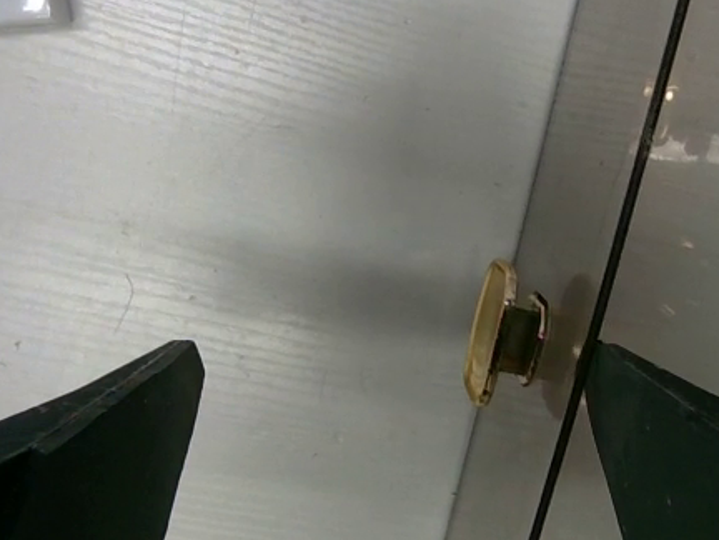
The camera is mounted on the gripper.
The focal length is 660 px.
The range from the camera to the grey drawer at (663, 165) is 204 mm.
The distance between the camera and the spot at pixel (215, 380) comes out to 218 mm.
The distance of the grey drawer at (663, 165) from the spot at pixel (493, 340) is about 83 mm.
Comparing how far the spot at pixel (493, 340) and the spot at pixel (325, 355) are from the camera, the nearer is the spot at pixel (493, 340).
From the lens, the spot at pixel (438, 352) is about 217 mm away.
The estimated depth of the spot at pixel (215, 252) from the camera is 208 mm.
From the viewpoint of this photo, the spot at pixel (245, 419) is 221 mm away.
